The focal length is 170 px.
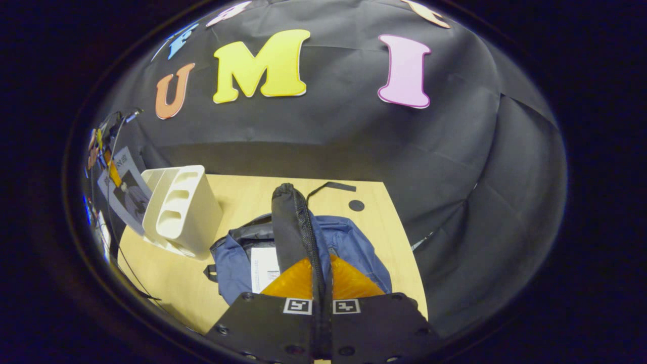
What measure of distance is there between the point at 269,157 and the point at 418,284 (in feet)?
2.227

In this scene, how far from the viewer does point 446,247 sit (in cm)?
65.2

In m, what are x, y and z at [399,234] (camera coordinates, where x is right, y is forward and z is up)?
(0.240, 0.459, -0.125)

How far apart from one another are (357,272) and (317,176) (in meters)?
0.576

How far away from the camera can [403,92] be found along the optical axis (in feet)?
1.196

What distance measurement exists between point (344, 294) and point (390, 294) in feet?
0.087

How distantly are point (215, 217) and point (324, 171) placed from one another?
0.437 m

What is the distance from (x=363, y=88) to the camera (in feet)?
1.264

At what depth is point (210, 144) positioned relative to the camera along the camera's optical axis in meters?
0.553

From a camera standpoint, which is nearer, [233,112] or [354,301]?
[354,301]

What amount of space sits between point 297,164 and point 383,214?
372 millimetres

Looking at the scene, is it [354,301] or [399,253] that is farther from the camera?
[399,253]

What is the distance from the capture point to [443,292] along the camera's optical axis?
563mm

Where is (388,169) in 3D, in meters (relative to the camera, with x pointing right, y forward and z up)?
(0.259, 0.591, 0.125)

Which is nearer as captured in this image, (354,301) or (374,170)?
(354,301)

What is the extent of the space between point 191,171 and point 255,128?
27.7 centimetres

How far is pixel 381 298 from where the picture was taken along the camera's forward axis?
0.068m

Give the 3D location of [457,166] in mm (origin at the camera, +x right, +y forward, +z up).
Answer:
(552, 493, 144)

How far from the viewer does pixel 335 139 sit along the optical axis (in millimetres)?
520

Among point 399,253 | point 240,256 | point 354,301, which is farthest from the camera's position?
point 399,253

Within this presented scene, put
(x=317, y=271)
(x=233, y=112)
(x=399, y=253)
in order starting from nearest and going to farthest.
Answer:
(x=317, y=271)
(x=399, y=253)
(x=233, y=112)

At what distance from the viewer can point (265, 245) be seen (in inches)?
14.95

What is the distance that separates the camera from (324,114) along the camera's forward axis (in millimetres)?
460
